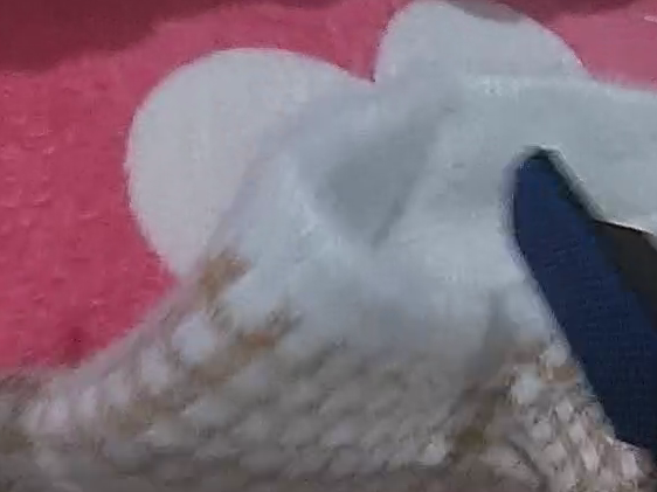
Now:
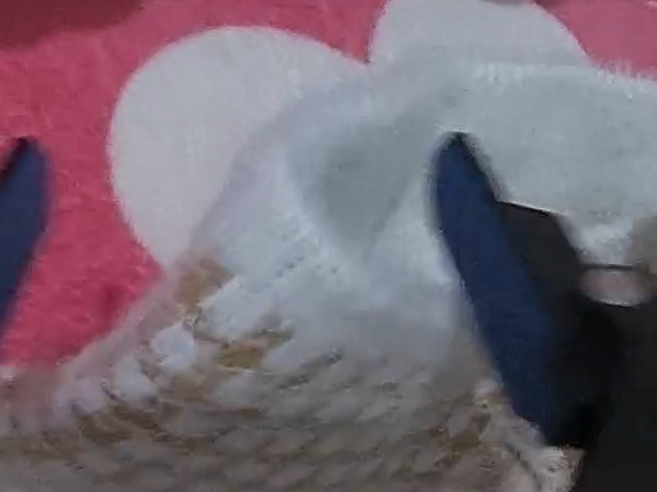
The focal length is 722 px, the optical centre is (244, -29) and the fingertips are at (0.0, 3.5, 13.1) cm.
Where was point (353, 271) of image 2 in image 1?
[356, 261]
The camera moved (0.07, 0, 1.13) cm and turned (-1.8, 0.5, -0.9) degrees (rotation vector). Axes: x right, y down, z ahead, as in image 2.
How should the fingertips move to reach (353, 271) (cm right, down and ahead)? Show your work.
Match in image 1: (356, 261)
Lens distortion: large, but it mostly cancels out here
With the camera's turn undone = (356, 261) rotated by (1.8, -0.5, 0.9) degrees = (344, 236)
Parallax in y = 236 − 271 = -35 px
Pixels from centre = 236 − (-29) = 265 px
Depth = (focal length × move down − pixels from centre × move ahead) / parallax = (722 × 0 − 265 × 1.13) / (-35) = (0 − 299.45) / (-35) = -299.45 / (-35) = 8.6 cm
Right of the camera ≈ 1.4 cm
Down from the camera ≈ 3.8 cm
From the fingertips = (right, down, depth) − fingertips = (1.4, 3.8, 8.6) − (0.0, 3.5, 13.1) = (1.4, 0.3, -4.5) cm
If I closed now, would that point be between the fingertips? maybe
